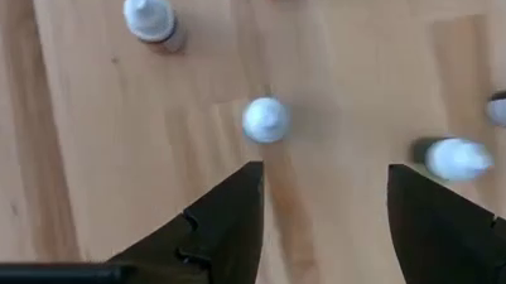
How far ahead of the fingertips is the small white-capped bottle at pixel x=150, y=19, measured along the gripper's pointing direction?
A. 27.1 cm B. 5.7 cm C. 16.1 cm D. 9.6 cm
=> B.
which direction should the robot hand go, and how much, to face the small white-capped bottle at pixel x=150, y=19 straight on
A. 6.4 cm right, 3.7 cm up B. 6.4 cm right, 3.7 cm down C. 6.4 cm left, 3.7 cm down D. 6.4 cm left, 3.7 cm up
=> D.
